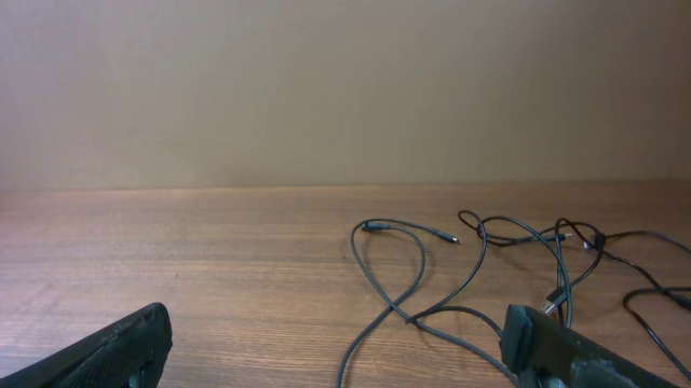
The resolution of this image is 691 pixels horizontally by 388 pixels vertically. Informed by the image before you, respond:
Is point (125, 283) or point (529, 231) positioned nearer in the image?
point (125, 283)

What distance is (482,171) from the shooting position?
0.610 metres

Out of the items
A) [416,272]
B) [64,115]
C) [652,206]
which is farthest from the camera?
[64,115]

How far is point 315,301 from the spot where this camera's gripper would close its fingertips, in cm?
28.9

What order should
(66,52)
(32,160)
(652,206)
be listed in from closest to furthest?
(652,206), (66,52), (32,160)

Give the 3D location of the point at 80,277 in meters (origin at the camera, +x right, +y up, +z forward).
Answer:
(-0.328, -0.106, 0.434)

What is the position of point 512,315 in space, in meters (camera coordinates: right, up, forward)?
(0.046, -0.033, 0.095)

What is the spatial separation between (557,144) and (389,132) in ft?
0.913

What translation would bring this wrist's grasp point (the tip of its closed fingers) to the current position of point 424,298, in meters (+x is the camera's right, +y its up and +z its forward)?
(0.086, -0.075, 0.269)

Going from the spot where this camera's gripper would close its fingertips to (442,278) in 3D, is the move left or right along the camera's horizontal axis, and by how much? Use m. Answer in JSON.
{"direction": "right", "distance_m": 0.112}

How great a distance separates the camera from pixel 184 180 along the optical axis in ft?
2.226

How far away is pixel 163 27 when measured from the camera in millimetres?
549

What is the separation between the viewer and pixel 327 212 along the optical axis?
0.546 metres

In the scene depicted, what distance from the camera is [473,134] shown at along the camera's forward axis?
1.906 feet

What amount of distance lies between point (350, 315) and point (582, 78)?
0.495 meters

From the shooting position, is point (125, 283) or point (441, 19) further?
point (441, 19)

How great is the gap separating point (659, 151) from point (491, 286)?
43.5cm

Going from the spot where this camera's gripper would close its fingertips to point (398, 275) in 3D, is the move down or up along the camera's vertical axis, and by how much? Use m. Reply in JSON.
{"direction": "down", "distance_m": 0.059}

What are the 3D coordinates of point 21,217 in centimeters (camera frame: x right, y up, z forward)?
(-56.3, -4.3, 60.8)

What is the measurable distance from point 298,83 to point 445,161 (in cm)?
28.1

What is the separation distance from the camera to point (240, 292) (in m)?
0.389

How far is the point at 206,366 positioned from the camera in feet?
0.997

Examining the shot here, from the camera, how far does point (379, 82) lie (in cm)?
55.6

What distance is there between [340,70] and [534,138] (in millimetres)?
337

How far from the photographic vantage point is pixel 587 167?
1.925ft

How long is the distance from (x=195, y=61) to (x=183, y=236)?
28.5 cm

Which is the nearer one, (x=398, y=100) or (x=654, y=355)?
(x=654, y=355)
